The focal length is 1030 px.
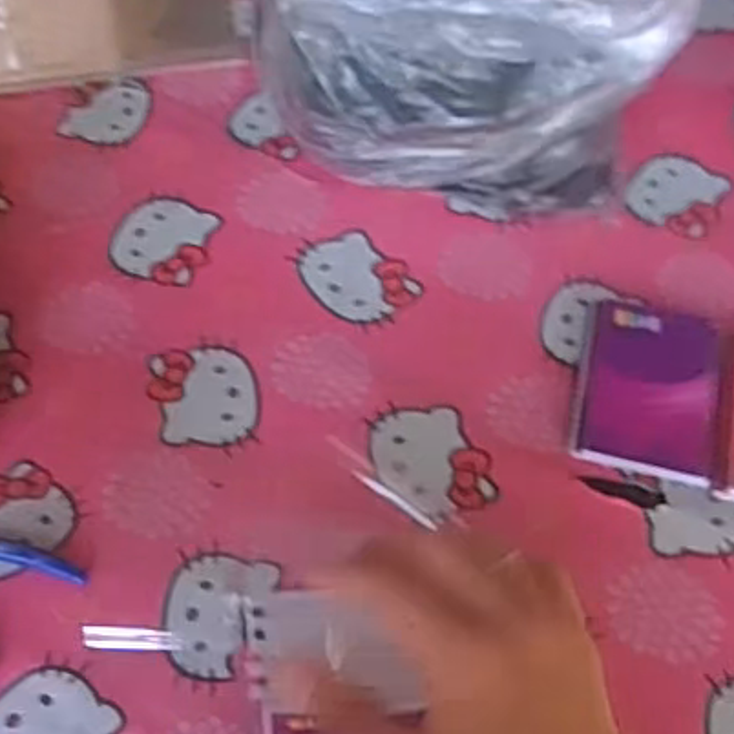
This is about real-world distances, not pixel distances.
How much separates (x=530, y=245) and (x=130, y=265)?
0.984ft

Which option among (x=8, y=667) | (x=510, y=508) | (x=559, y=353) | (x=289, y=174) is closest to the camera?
(x=8, y=667)

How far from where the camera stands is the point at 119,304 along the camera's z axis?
73.1 cm

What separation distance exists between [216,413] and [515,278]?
0.248 metres

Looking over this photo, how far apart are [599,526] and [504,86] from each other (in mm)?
296

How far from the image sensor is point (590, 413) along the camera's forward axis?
702 mm

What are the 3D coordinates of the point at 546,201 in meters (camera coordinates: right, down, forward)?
(0.133, -0.122, 0.793)

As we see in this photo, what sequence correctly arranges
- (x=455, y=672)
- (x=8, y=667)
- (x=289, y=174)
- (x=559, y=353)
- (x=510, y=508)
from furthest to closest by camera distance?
(x=289, y=174)
(x=559, y=353)
(x=510, y=508)
(x=8, y=667)
(x=455, y=672)

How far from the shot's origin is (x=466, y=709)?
0.335m

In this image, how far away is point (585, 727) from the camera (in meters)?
0.338

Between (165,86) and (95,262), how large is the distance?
199mm

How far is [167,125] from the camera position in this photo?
844 mm

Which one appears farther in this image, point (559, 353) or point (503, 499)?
point (559, 353)

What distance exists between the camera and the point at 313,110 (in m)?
0.719

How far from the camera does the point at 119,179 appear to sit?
0.805 m

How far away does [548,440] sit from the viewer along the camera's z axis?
0.688 metres

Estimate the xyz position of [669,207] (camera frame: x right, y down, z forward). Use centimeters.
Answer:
(23.3, -12.2, 82.9)

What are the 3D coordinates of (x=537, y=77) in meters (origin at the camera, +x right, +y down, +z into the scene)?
(0.110, -0.188, 0.700)

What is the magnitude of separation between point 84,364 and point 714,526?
42.8 centimetres

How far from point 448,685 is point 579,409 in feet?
1.285

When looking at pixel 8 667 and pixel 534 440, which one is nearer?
pixel 8 667

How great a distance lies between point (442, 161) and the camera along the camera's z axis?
75.8 centimetres

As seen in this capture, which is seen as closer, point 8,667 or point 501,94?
point 8,667
